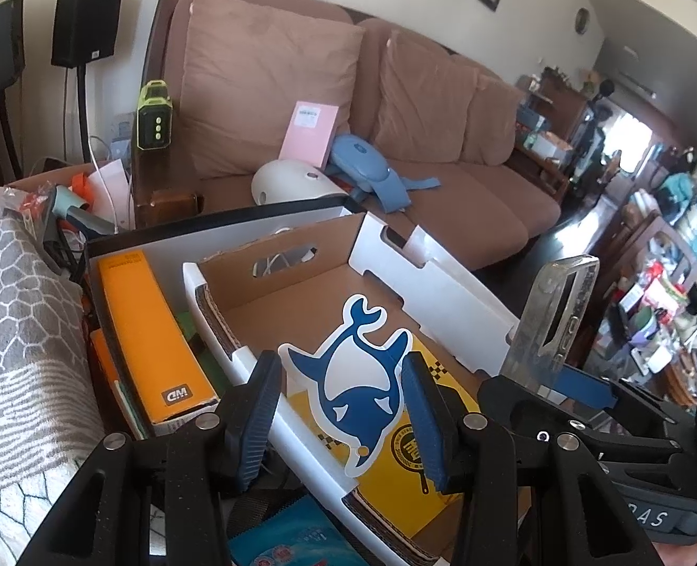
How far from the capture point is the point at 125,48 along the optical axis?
1.972ft

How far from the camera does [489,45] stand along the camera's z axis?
1.423 meters

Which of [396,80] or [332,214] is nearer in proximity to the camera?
[332,214]

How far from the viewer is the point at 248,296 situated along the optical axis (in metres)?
0.260

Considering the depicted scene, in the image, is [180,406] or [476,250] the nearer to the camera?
[180,406]

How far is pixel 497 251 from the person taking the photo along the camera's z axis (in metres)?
1.024

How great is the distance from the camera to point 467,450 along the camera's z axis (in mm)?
72

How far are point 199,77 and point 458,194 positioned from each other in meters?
0.898

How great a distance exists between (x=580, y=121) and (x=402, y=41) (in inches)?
84.34

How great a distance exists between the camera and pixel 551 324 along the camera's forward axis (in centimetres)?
12.7

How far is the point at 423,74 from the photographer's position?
3.388ft

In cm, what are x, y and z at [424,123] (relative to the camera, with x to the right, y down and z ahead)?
(29.7, -61.5, 112.3)

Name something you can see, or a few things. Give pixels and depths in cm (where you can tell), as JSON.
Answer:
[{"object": "white dome", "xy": [296, 186], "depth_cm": 61.8}, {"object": "green-and-black box", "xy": [154, 117], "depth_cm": 39.9}, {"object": "pink booklet", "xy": [312, 130], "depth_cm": 73.9}, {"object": "cardboard box", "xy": [291, 301], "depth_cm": 27.8}, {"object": "sofa", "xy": [475, 201], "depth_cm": 108.7}, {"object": "whale sticker", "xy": [351, 385]}]

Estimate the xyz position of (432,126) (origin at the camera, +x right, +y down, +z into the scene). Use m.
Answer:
(0.337, -0.618, 1.155)

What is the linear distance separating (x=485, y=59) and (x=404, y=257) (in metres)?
1.953

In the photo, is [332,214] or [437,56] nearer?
[332,214]

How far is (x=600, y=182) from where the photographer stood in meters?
3.469

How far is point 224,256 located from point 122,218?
0.505m
